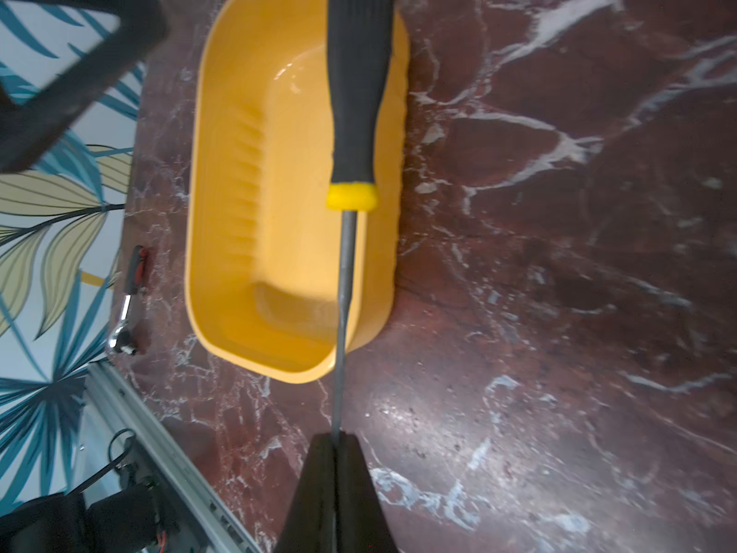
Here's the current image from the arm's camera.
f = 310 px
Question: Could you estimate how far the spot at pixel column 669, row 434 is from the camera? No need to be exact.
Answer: 15 cm

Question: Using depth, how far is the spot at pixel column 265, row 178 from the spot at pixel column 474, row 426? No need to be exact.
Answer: 24 cm

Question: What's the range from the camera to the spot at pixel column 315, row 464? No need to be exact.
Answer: 8 cm

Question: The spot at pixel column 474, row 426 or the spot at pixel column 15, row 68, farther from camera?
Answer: the spot at pixel column 15, row 68

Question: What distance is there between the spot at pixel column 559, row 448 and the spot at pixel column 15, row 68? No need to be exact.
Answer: 70 cm

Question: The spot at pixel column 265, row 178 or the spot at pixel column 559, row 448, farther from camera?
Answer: the spot at pixel column 265, row 178

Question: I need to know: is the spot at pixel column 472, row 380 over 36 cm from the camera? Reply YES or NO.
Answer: NO

